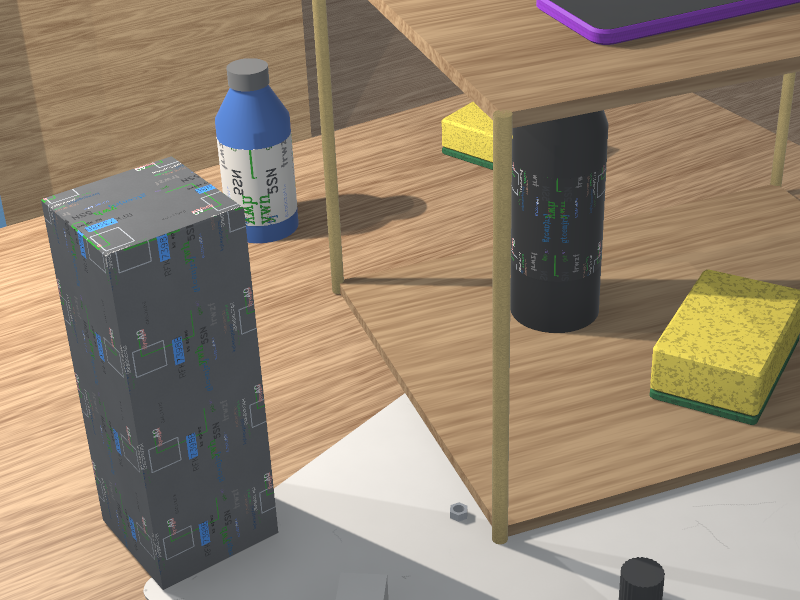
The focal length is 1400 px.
distance camera to the sponge at pixel (727, 346): 84 centimetres.
measured depth of the nut at pixel (458, 511): 79 centimetres.
the spot at (333, 530) observed depth: 78 centimetres.
farther object (the box at pixel (166, 364) | the bottle at pixel (257, 152)): The bottle.
